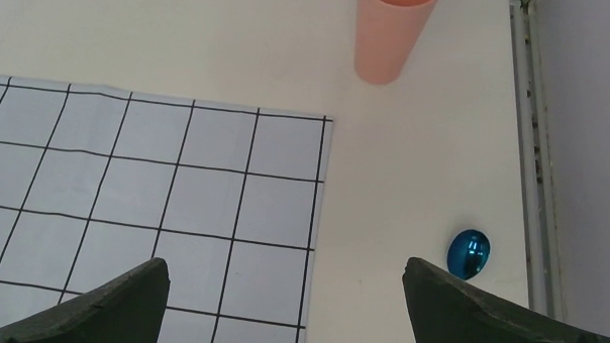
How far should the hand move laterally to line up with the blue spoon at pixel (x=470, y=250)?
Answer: Should be 186 millimetres right.
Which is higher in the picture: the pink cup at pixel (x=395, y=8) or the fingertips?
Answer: In the picture, the pink cup at pixel (x=395, y=8) appears higher than the fingertips.
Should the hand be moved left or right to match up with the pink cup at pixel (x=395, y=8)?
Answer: Looks like right.
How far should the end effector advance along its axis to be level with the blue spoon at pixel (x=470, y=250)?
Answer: 145 millimetres ahead.
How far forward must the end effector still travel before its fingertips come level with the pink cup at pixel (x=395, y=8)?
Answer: Something like 324 millimetres.
